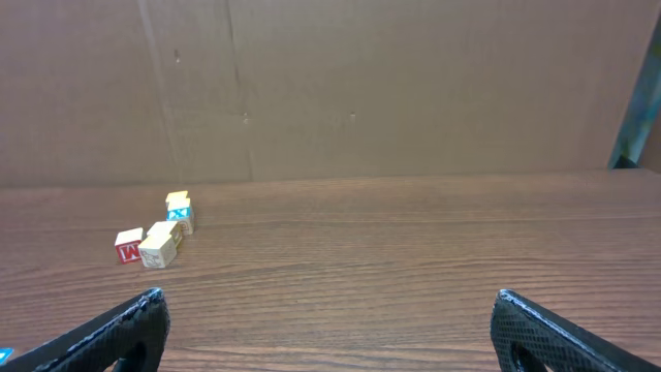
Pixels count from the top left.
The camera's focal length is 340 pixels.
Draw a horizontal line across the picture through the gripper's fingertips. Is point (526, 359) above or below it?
below

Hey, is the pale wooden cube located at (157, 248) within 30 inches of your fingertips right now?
yes

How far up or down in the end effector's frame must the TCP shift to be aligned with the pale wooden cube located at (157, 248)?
6.5 inches down

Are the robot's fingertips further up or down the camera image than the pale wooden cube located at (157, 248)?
down

